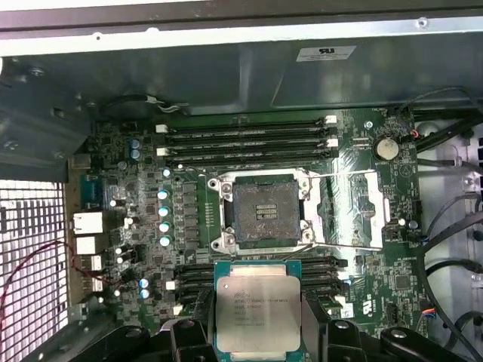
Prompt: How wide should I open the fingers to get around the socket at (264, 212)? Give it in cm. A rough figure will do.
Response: About 6 cm

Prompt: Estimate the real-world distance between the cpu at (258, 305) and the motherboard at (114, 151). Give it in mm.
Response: About 196 mm

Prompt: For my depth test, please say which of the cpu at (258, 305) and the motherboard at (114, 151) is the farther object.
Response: The motherboard

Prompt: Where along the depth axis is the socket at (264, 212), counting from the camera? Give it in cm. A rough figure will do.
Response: About 27 cm

